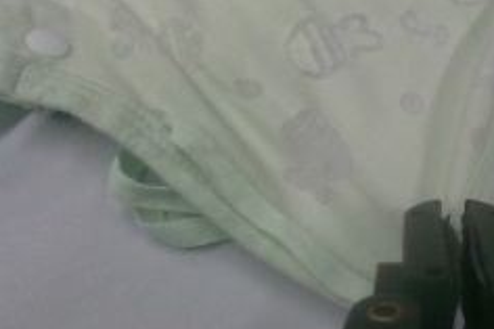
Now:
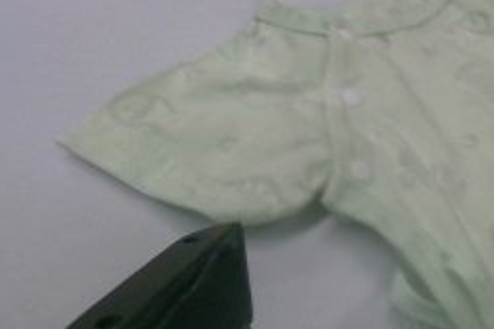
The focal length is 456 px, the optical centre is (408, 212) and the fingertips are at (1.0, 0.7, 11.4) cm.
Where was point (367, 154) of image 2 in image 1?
[57, 21]
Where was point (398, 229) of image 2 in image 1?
[105, 108]
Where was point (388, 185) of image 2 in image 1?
[93, 56]
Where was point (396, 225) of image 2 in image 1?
[102, 103]
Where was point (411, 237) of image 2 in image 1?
[122, 115]
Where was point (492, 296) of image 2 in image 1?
[238, 159]
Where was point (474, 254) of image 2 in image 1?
[210, 117]
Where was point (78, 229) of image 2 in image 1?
out of view
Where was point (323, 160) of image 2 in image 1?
out of view
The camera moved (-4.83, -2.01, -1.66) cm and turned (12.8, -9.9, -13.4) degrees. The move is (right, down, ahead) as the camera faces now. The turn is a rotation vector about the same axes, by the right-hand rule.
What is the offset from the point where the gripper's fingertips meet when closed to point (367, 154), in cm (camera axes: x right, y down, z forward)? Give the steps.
In image 1: (57, 21)
Lens distortion: small
Without the rotation = (57, 21) rotated by (-12.8, 9.9, 13.4) degrees = (221, 90)
Parallax in x = 221 - 367 = -146 px
Pixels from centre = 221 - 408 = -187 px
Depth = (focal length * move right - pixels from centre * move ahead) / parallax = (456 * (-4.83) - (-187) * (-1.66)) / (-146) = (-2202.48 - 310.42) / (-146) = -2512.9 / (-146) = 17.2 cm
Right of the camera = (x - centre x) * depth / focal length = (367 - 408) * 17.2 / 456 = -1.5 cm
Down from the camera = (y - centre y) * depth / focal length = (154 - 212) * 17.2 / 456 = -2.2 cm
From the fingertips = (right, down, depth) - fingertips = (-1.5, -2.2, 17.2) - (1.0, 0.7, 11.4) = (-2.5, -2.9, 5.8) cm
Is that point where the fingertips would close? no
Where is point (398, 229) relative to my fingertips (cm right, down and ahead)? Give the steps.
In image 1: (105, 108)
Lens distortion: small
Without the rotation = (105, 108) rotated by (-12.8, 9.9, 13.4) degrees = (232, 165)
Parallax in x = 232 - 398 = -166 px
Pixels from centre = 232 - 408 = -176 px
Depth = (focal length * move right - pixels from centre * move ahead) / parallax = (456 * (-4.83) - (-176) * (-1.66)) / (-166) = (-2202.48 - 292.16) / (-166) = -2494.64 / (-166) = 15.0 cm
Right of the camera = (x - centre x) * depth / focal length = (398 - 408) * 15.0 / 456 = -0.3 cm
Down from the camera = (y - centre y) * depth / focal length = (229 - 212) * 15.0 / 456 = 0.6 cm
From the fingertips = (right, down, depth) - fingertips = (-0.3, 0.6, 15.0) - (1.0, 0.7, 11.4) = (-1.3, -0.1, 3.6) cm
Is that point where the fingertips would close? no
